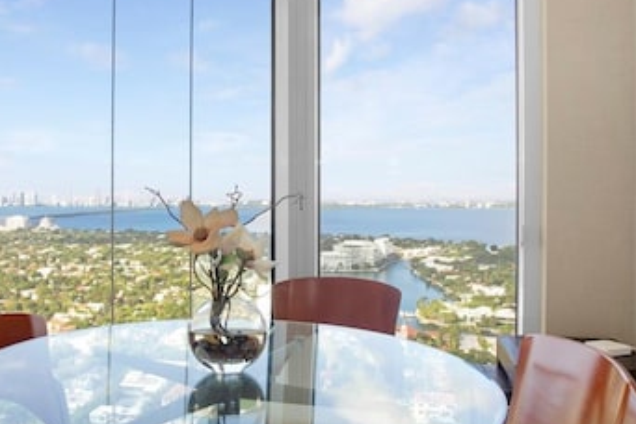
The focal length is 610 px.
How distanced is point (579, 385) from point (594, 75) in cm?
146

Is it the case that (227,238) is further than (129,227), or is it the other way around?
(129,227)

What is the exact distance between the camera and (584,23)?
7.87 feet

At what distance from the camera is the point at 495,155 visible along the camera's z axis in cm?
263

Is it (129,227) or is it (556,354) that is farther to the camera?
(129,227)

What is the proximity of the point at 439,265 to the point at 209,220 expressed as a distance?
1522mm

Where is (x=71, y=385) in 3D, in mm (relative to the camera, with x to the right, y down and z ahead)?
(-582, 409, 1399)

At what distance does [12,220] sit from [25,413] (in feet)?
3.40

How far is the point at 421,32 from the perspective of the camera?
103 inches

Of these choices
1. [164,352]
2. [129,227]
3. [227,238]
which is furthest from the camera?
[129,227]

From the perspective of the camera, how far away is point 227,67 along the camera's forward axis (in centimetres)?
257

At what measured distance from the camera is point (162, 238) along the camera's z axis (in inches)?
96.5

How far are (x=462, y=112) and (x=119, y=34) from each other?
56.7 inches

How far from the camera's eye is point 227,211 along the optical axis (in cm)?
139

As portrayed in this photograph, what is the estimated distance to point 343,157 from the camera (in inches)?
106

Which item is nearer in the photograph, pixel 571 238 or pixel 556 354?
pixel 556 354

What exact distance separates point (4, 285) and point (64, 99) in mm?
706

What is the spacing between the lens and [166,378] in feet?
4.82

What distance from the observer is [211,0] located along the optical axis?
251 cm

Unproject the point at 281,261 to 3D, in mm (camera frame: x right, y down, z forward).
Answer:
(-165, 211, 2646)

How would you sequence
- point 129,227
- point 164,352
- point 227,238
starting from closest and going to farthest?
point 227,238 < point 164,352 < point 129,227

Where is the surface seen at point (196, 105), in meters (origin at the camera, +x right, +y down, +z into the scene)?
(-0.52, -0.45, 2.52)

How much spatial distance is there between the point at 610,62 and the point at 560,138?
0.34 m
